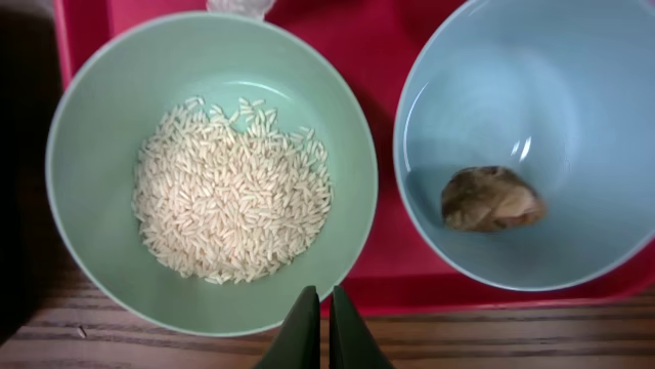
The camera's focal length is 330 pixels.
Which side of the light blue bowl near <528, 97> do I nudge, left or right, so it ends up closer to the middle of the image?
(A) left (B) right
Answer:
B
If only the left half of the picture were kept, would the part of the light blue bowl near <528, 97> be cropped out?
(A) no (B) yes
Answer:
B
